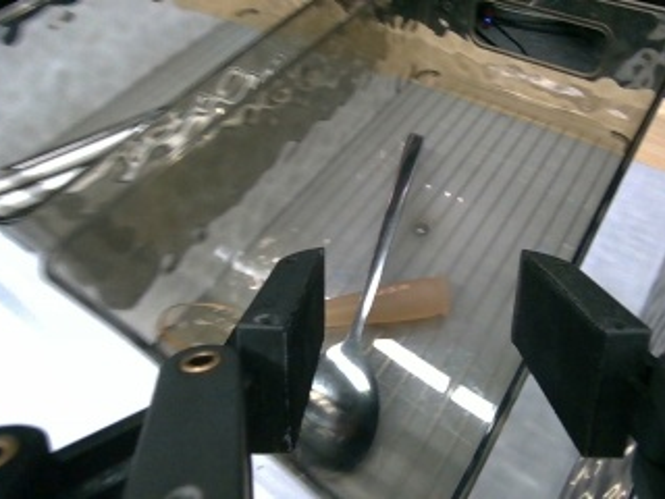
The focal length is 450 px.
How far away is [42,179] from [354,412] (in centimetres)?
24.8

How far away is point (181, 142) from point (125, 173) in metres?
0.029

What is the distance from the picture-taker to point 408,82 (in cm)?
31.1

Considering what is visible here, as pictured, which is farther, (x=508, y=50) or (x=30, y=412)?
(x=508, y=50)

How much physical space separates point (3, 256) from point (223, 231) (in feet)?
0.417

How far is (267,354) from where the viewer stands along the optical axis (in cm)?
7.3

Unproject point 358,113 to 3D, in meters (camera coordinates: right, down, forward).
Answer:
(0.017, -0.088, 0.293)

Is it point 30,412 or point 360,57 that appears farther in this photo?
point 360,57

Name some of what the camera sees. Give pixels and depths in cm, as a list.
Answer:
- pale flat stick [393, 304]: 21.0 cm

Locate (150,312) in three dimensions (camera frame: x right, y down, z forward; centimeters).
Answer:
(-8.9, 3.1, 23.3)

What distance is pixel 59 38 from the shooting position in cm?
30.1

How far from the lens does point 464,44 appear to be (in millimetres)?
284

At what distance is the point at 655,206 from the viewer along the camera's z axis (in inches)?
8.81

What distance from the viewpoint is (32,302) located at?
0.817 ft

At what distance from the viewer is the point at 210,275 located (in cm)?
24.1

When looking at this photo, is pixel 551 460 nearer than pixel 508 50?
Yes

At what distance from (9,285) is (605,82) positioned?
34.7 cm

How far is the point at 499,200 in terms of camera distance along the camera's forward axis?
240 millimetres
